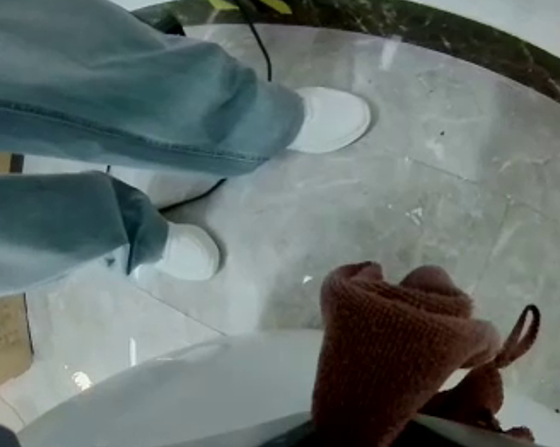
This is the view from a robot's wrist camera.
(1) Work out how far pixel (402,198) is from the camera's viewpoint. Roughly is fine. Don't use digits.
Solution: Thirty-seven centimetres.
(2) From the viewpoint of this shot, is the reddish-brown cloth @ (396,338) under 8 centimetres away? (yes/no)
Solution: Yes.
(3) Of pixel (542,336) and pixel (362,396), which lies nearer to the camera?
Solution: Pixel (362,396).
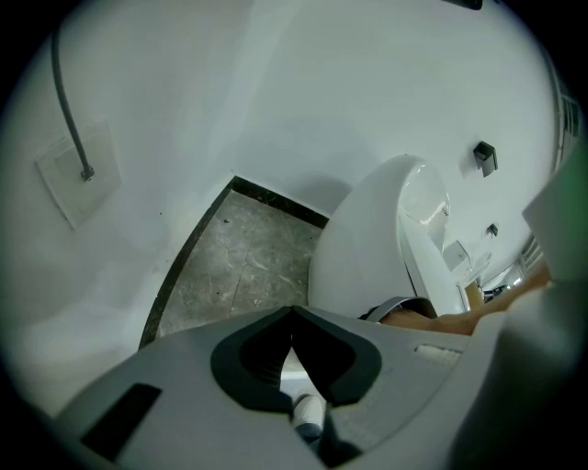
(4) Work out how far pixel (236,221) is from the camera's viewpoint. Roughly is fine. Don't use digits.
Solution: Sixty-two centimetres.
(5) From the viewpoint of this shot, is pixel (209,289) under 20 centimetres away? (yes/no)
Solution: No.
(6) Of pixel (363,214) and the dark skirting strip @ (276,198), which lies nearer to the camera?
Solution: Pixel (363,214).
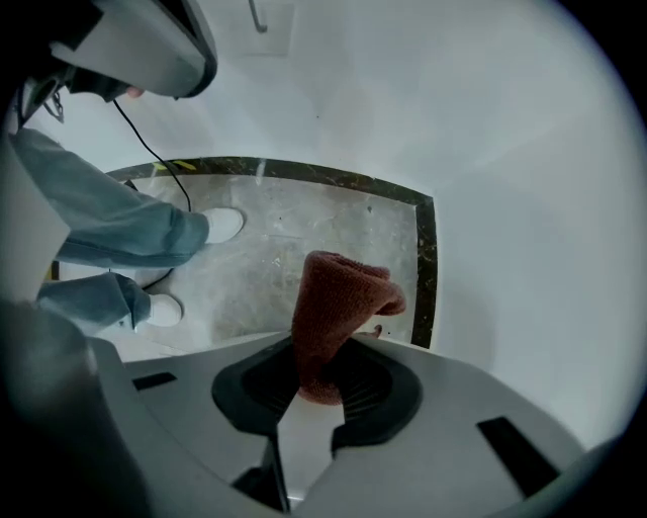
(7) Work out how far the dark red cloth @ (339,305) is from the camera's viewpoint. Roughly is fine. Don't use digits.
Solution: Eight centimetres.
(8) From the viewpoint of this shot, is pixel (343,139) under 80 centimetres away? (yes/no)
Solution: Yes.
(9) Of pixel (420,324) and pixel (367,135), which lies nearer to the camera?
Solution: Pixel (367,135).
